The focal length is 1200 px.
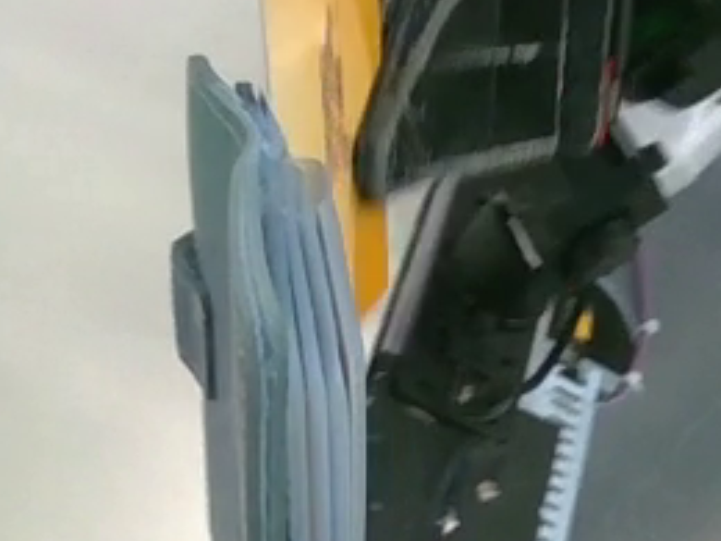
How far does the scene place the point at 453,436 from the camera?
0.634 m

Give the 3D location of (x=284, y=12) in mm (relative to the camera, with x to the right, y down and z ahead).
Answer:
(-14, -46, 226)

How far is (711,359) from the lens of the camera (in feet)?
2.457

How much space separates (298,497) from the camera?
0.120 meters

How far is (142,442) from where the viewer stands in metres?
0.561

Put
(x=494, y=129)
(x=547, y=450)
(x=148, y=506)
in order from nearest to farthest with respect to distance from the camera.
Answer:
(x=494, y=129) → (x=148, y=506) → (x=547, y=450)

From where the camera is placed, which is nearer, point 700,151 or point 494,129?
point 494,129

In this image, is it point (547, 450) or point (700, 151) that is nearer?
point (700, 151)

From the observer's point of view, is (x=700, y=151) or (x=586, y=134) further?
(x=700, y=151)

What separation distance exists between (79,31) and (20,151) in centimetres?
9.4

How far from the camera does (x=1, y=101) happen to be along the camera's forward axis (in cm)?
63.2

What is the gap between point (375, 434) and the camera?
0.616 meters

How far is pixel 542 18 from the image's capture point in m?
0.288

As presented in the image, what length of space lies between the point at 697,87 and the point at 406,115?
21.9 cm

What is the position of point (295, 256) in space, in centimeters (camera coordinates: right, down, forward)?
(-0.7, -0.1, 12.9)

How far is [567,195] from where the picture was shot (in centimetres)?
58.4

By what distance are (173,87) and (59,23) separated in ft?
0.230

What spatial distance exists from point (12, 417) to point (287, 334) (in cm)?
44.7

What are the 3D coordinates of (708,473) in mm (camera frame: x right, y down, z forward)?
(202, 119, 696)

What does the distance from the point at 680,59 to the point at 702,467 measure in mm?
352

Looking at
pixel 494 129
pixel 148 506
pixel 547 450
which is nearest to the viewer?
pixel 494 129

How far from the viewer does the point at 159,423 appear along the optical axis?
1.868ft

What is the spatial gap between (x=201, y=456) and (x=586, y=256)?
21.5 cm
